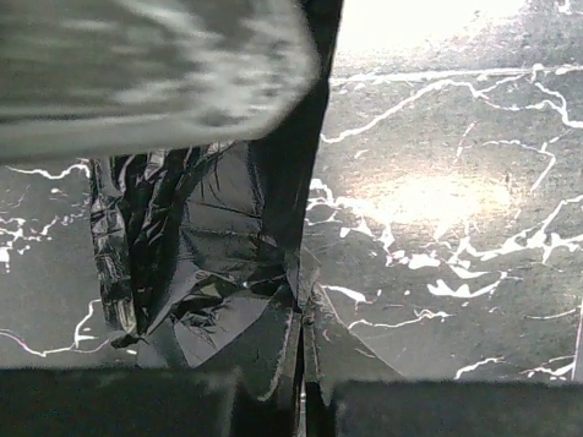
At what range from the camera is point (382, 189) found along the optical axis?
0.22 meters

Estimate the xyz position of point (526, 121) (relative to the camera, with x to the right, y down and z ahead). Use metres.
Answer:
(0.106, -0.044, 0.212)

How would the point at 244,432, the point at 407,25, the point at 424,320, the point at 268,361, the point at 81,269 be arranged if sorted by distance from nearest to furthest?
the point at 244,432, the point at 268,361, the point at 407,25, the point at 81,269, the point at 424,320

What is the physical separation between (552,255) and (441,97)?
101mm

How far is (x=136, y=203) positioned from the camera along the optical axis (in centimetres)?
15.3

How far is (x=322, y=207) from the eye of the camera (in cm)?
21.8

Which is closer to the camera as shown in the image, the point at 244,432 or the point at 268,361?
the point at 244,432

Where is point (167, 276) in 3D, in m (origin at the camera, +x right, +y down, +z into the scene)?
(-0.040, 0.018, 0.154)

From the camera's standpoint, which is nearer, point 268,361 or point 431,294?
point 268,361

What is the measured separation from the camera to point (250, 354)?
3.42 inches

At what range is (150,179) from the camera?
15.3 cm

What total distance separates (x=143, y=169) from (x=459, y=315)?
0.17 meters

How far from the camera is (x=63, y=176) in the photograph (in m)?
0.21

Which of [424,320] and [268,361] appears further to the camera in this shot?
[424,320]

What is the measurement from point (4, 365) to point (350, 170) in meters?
0.19

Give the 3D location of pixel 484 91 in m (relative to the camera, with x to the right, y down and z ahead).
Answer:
(0.085, -0.056, 0.207)

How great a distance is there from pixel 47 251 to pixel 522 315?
234mm

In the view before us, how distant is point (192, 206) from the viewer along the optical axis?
153 mm

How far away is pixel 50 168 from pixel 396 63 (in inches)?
6.00

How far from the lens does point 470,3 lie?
0.20 m

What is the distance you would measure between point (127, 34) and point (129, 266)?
0.12 metres

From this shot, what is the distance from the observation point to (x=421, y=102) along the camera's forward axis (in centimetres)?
20.7

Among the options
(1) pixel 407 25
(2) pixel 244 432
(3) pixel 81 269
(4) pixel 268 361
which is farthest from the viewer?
(3) pixel 81 269
